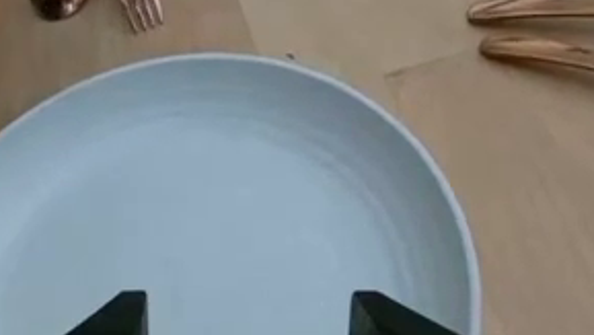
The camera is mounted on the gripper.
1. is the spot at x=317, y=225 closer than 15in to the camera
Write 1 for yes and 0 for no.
1
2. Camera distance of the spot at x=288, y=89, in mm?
The estimated depth of the spot at x=288, y=89 from the camera is 261mm.
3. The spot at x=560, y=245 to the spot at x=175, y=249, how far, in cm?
The distance of the spot at x=560, y=245 from the spot at x=175, y=249 is about 13.3cm.
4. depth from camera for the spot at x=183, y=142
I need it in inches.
The spot at x=183, y=142 lies at roughly 10.5in from the camera.
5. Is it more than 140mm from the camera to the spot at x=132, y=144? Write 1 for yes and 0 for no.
1
